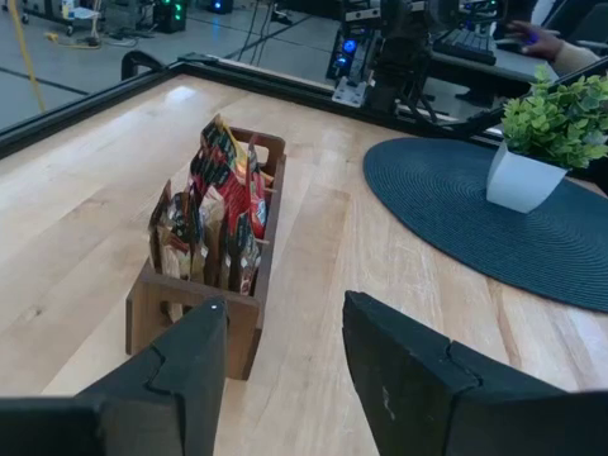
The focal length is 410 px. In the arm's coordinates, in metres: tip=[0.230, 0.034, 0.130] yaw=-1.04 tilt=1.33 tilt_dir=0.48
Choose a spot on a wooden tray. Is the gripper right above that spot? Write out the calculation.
Wooden tray: pixel (157, 290)
Where the gripper would land: below the image
Offset right in the image ≈ -0.042 m
Offset up in the image ≈ 0.088 m
Image right, in the arm's axes = (cos(yaw), sin(yaw)) = (cos(-1.04), sin(-1.04)) = (0.506, -0.862)
Image up, in the arm's axes = (-sin(yaw), cos(yaw)) = (0.862, 0.506)
Move = offset right × image right + offset up × image up = -0.042 × (0.506, -0.862) + 0.088 × (0.862, 0.506) = (0.055, 0.081) m
Goal = tip + move = (0.230, 0.034) + (0.055, 0.081) = (0.285, 0.115) m
Length of the move = √(0.055² + 0.081²) = 0.098 m
Lined up (within 0.02 m)? 0.098 ≥ 0.02, so no
